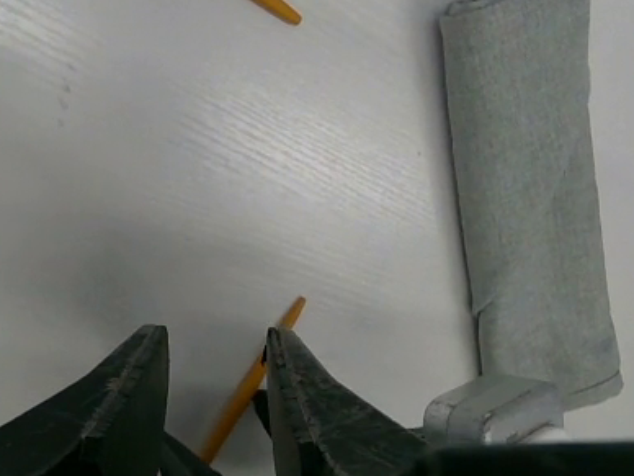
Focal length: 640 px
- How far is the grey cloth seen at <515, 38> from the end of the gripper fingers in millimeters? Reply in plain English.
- The gap is 234 millimeters.
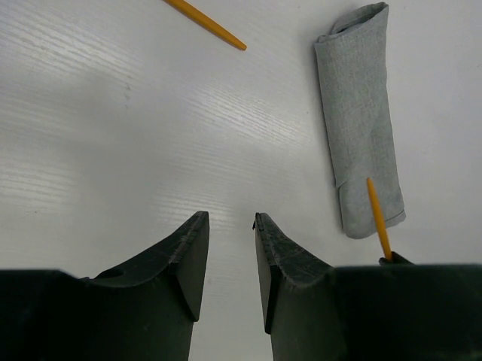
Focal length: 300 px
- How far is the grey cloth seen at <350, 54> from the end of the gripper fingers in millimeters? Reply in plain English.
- The gap is 224 millimeters.
